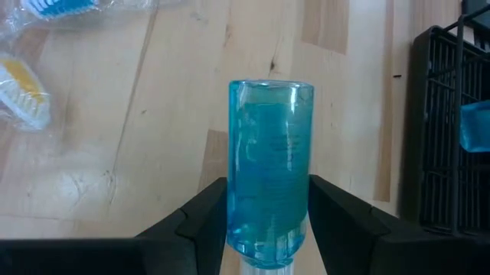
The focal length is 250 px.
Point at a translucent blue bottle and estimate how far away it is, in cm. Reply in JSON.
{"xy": [271, 103], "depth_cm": 8.7}
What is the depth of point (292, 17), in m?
0.17
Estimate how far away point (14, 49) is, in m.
0.12
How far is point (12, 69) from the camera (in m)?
0.10
